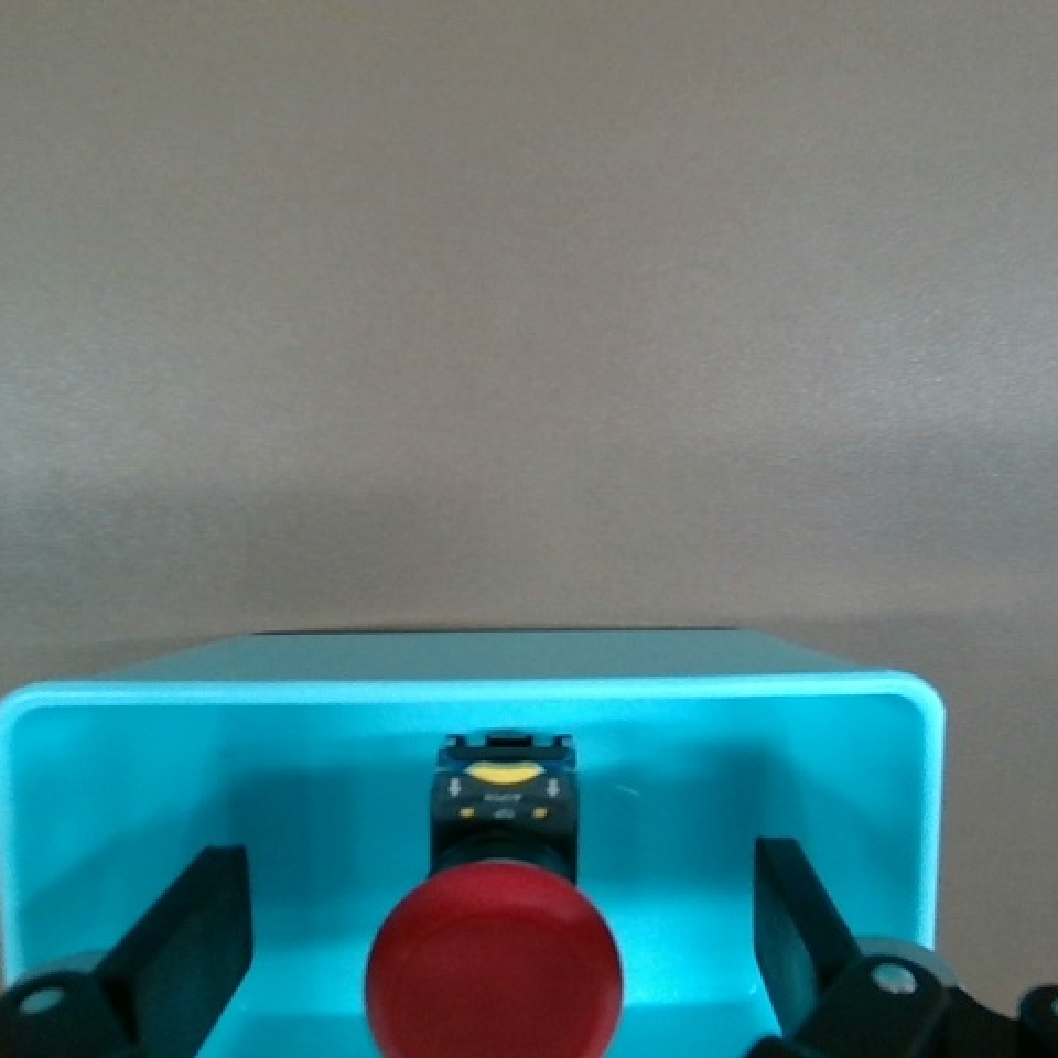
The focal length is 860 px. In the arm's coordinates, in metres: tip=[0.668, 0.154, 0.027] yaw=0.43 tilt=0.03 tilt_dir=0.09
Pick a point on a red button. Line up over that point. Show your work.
Red button: at (492, 970)
Where the gripper would land: (506, 861)
Error right in the picture ≈ -0.001 m
Error up in the picture ≈ -0.003 m
Picture right, in the arm's axes = (cos(yaw), sin(yaw)) = (cos(0.43), sin(0.43)) = (0.909, 0.417)
Picture up, in the arm's axes = (-sin(yaw), cos(yaw)) = (-0.417, 0.909)
Move = error right * picture right + error up * picture up = -0.001 * (0.909, 0.417) + (-0.003) * (-0.417, 0.909) = (0.000, -0.003) m
Goal = tip + move = (0.668, 0.154) + (0.000, -0.003) = (0.668, 0.151) m
Length of the move = sqrt(0.000^2 + (-0.003)^2) = 0.003 m
Lined up already (within 0.02 m)? 0.003 < 0.02, so yes
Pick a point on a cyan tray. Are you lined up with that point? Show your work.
Cyan tray: at (468, 691)
Where the gripper would land: (506, 861)
Error right in the picture ≈ -0.005 m
Error up in the picture ≈ 0.039 m
Picture right, in the arm's axes = (cos(yaw), sin(yaw)) = (cos(0.43), sin(0.43)) = (0.909, 0.417)
Picture up, in the arm's axes = (-sin(yaw), cos(yaw)) = (-0.417, 0.909)
Move = error right * picture right + error up * picture up = -0.005 * (0.909, 0.417) + 0.039 * (-0.417, 0.909) = (-0.021, 0.033) m
Goal = tip + move = (0.668, 0.154) + (-0.021, 0.033) = (0.647, 0.187) m
Length of the move = sqrt((-0.021)^2 + 0.033^2) = 0.039 m
Lined up (within 0.02 m)? 0.039 >= 0.02, so no
